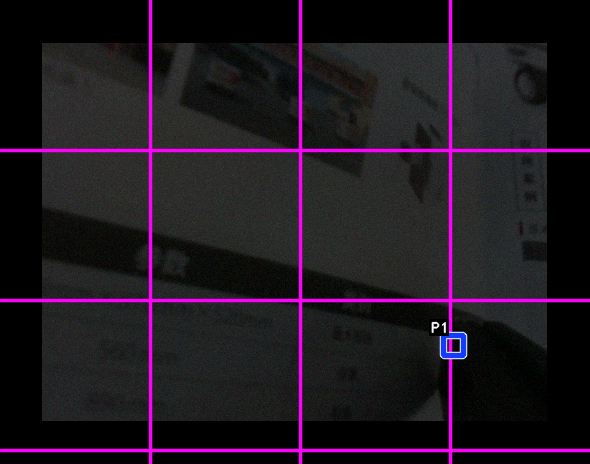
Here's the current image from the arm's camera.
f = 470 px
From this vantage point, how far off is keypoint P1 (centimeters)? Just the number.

10.4

